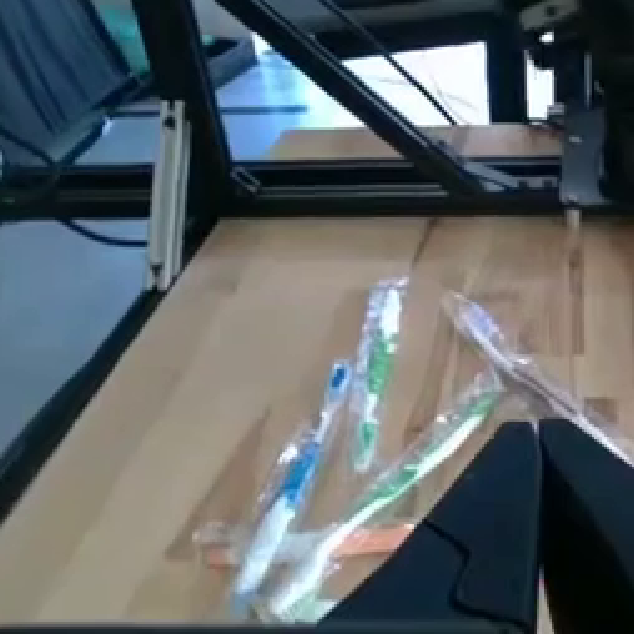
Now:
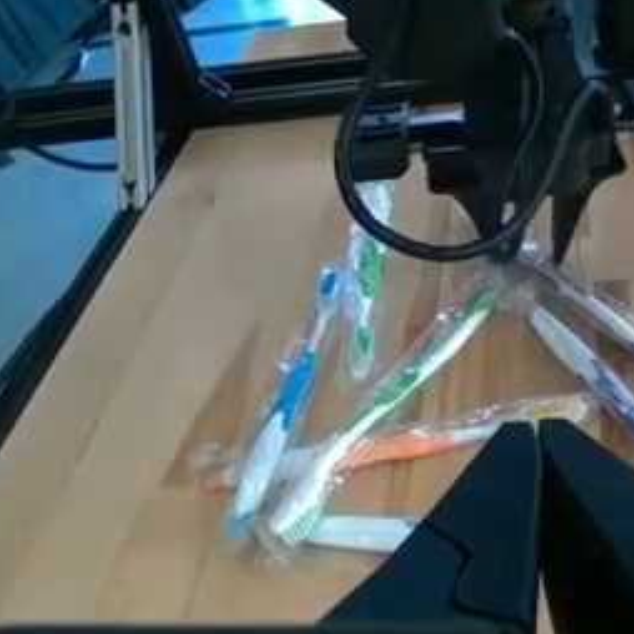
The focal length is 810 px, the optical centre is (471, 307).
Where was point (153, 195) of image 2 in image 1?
[177, 278]
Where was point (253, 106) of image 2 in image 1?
[278, 202]
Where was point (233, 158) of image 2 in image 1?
[256, 250]
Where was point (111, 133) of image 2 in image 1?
[144, 215]
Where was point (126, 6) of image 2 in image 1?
[173, 103]
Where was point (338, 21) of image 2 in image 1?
[358, 128]
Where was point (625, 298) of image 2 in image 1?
[611, 416]
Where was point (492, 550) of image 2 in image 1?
on the gripper
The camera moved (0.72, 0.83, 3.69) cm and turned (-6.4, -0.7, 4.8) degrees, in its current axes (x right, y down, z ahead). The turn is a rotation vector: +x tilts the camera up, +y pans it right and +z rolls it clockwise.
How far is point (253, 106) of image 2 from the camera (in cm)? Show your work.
Match in image 1: (278, 202)
Lens distortion: small
With the camera's turn undone = (278, 202) rotated by (6.4, 0.7, -4.8) degrees = (273, 125)
Disparity in x = 273 - 253 = 20 px
Pixels from centre = 273 - 471 = -198 px
Depth = (focal length * move right - pixels from centre * move ahead) / disparity = (810 * 0.72 - (-198) * 3.69) / 20 = (583.2 - (-730.62)) / 20 = 1313.82 / 20 = 65.7 cm
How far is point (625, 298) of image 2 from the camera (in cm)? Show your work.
Match in image 1: (611, 416)
Lens distortion: small
With the camera's turn undone = (611, 416) rotated by (6.4, 0.7, -4.8) degrees = (625, 313)
Disparity in y = 313 - 298 = 15 px
Pixels from centre = 313 - 307 = 6 px
Depth = (focal length * move down - pixels from centre * move ahead) / disparity = (810 * 0.83 - 6 * 3.69) / 15 = (672.3 - 22.14) / 15 = 650.16 / 15 = 43.3 cm
